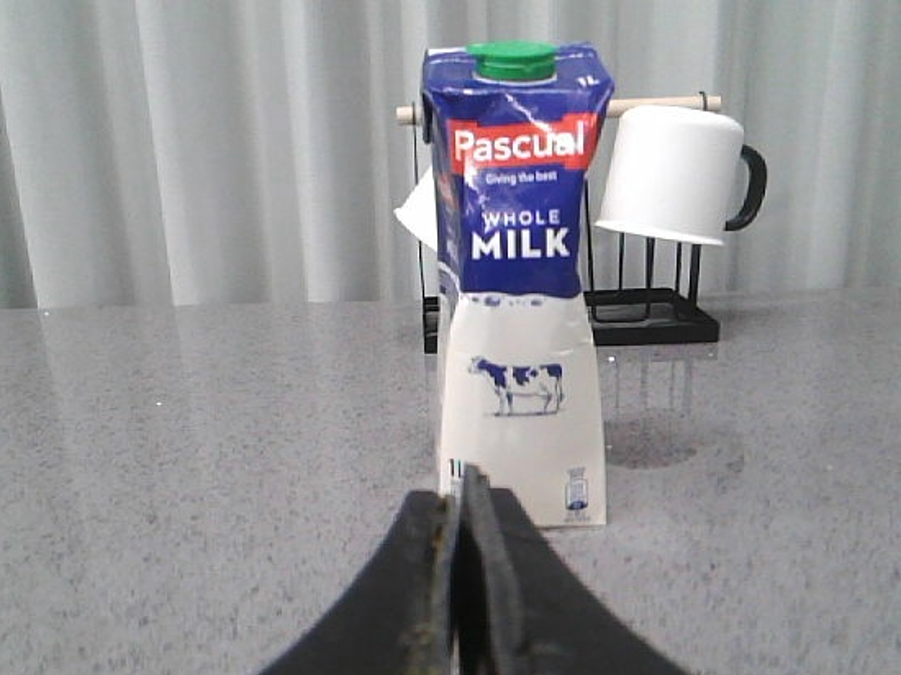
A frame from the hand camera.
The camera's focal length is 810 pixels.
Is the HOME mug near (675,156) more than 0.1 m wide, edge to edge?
no
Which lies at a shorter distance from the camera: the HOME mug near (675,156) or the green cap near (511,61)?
green cap
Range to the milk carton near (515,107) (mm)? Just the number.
299
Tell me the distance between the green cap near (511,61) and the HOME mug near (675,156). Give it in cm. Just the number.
27.9
